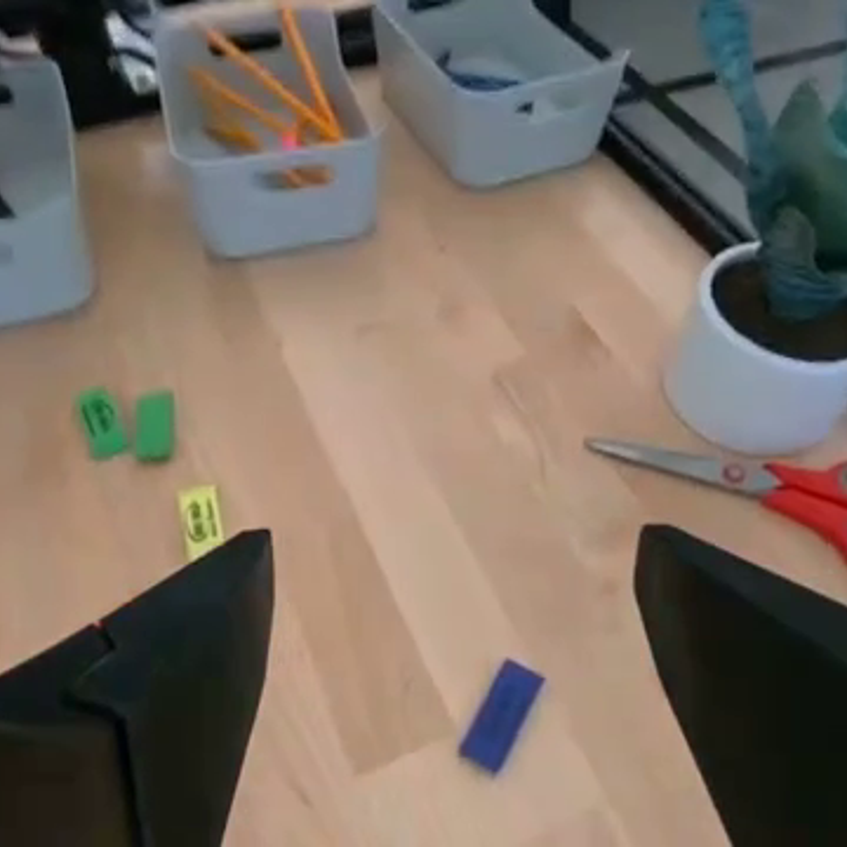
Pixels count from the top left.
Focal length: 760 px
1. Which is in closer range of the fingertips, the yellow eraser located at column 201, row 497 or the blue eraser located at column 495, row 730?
blue eraser
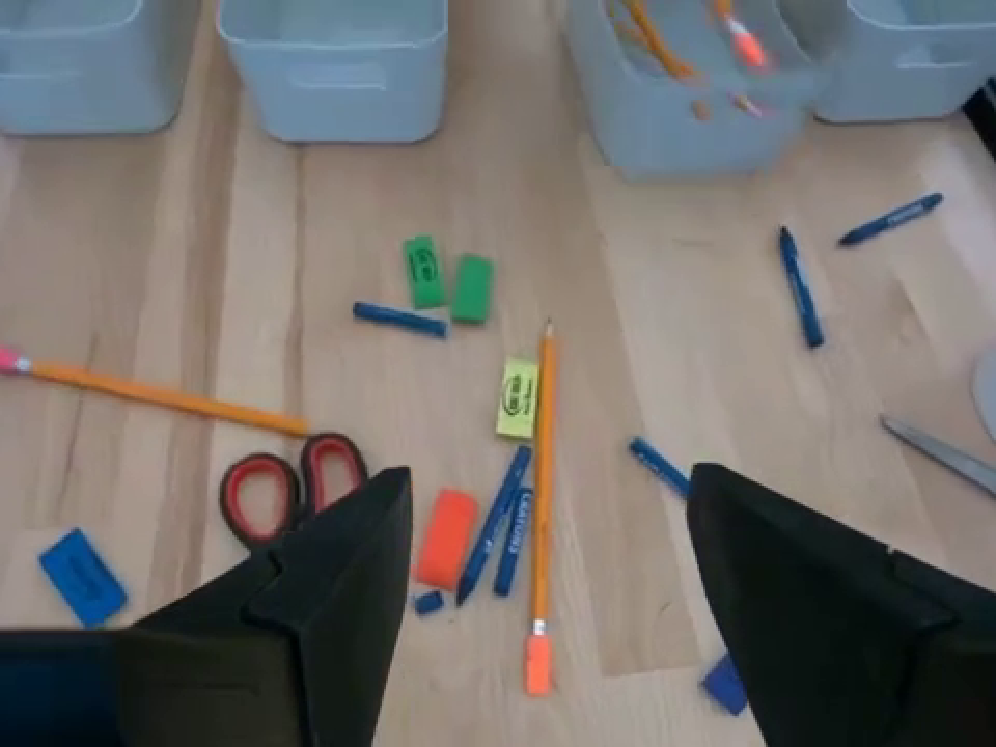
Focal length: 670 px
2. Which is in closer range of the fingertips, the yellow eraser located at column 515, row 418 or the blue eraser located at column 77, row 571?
yellow eraser
